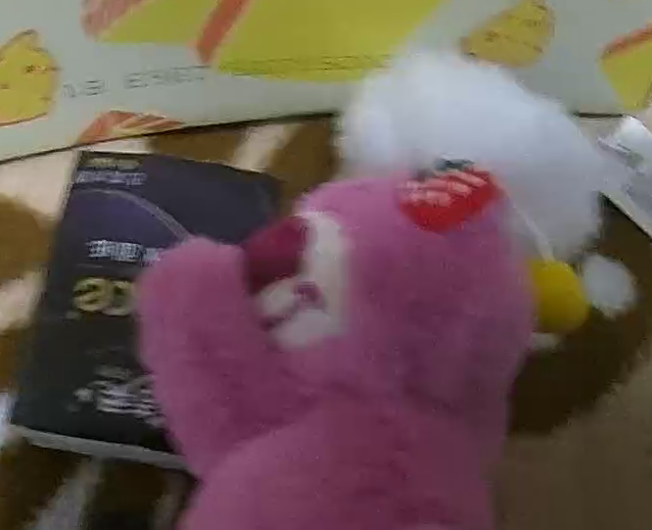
[request] I'd like the distance from the camera to the surface at (282, 378). [inches]
[reply] 3.5
[request] When you look at this picture and think about how far things are from the camera, which would you say is nearer, the surface at (495, 133) or the surface at (299, 434)?
[reply] surface at (299, 434)
[request] Using depth, how far is the surface at (236, 516) from the surface at (299, 434) in inches?
[reply] 0.6
